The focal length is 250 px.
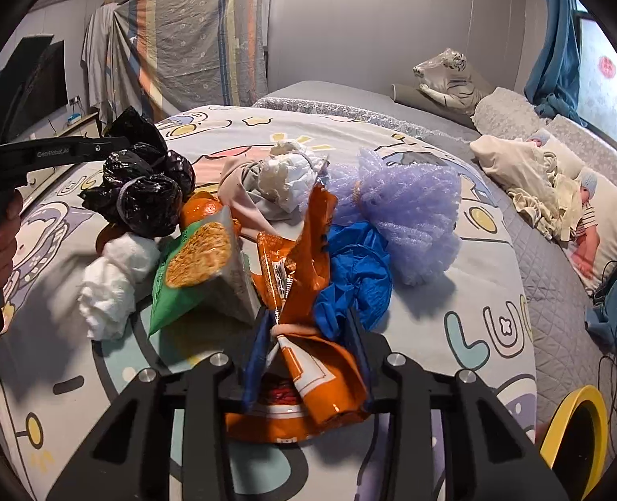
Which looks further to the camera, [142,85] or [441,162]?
[142,85]

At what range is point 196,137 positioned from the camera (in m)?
0.341

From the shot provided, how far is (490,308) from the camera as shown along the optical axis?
0.500 ft

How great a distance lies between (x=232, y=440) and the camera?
8.9 cm

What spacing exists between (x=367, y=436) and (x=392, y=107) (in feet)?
5.459

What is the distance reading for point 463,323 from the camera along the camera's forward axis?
142mm

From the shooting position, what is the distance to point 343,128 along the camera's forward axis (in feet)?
1.285

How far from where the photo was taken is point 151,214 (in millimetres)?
135

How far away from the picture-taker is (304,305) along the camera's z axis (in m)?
0.108

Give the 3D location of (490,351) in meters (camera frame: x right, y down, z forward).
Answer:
(0.127, 0.070, 0.126)

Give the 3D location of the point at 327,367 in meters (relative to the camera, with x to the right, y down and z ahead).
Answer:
(0.007, 0.046, 0.089)

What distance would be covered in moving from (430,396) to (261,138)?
374 mm

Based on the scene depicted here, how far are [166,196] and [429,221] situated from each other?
167 mm

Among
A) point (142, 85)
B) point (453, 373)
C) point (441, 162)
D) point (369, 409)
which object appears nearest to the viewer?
point (369, 409)

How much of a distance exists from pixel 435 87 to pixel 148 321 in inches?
83.79

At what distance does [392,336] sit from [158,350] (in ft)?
0.465

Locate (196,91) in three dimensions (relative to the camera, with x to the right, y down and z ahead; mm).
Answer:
(-877, -1247, 1485)

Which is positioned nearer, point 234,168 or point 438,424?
point 438,424

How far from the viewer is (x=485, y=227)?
0.753ft

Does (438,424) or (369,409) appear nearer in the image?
(369,409)

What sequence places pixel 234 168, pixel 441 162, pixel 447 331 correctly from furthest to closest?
pixel 441 162 > pixel 234 168 > pixel 447 331

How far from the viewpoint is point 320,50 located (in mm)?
1559

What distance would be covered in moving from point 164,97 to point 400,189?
226.8 cm
